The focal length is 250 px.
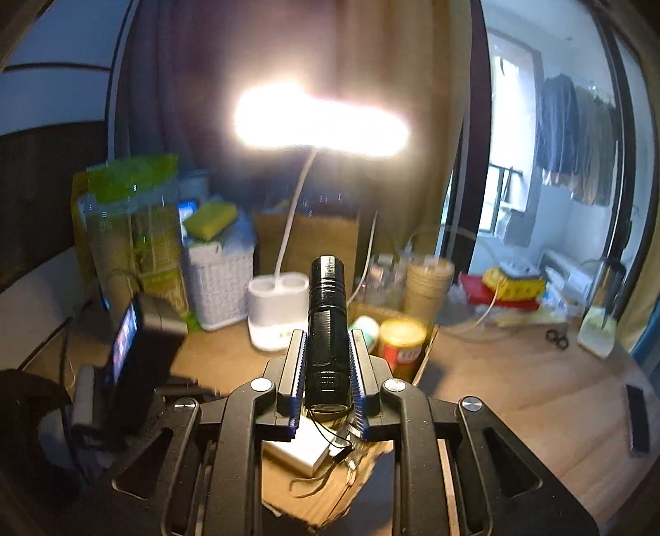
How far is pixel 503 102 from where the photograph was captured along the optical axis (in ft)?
5.250

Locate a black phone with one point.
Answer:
(637, 421)

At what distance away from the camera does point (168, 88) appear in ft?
1.185

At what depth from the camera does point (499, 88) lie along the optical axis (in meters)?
1.558

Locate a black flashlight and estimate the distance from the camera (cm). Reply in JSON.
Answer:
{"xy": [326, 326], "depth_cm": 11.7}

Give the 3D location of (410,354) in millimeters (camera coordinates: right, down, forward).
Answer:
(96, 97, 266)

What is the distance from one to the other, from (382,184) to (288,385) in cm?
44.6

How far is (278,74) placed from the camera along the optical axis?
1.124 feet

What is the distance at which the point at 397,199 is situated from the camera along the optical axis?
1.528 ft

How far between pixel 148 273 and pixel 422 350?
363mm

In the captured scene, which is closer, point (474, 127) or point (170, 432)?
point (170, 432)

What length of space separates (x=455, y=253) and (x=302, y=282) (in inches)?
16.78

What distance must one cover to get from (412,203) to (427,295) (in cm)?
20.8

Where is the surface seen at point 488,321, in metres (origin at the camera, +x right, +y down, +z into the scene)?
(0.308, 0.099, 0.405)

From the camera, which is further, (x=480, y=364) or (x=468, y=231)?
(x=468, y=231)

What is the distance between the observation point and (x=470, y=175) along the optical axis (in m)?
0.506

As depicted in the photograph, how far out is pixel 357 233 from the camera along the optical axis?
350mm

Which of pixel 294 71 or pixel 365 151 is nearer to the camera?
pixel 365 151

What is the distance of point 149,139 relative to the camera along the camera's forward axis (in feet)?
1.362
